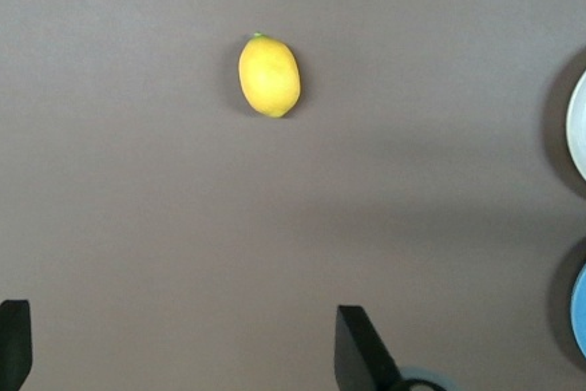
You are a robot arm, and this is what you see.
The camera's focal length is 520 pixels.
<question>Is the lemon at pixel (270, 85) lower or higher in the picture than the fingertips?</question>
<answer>Higher.</answer>
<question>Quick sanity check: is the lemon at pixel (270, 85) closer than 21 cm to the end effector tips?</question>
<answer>No.</answer>
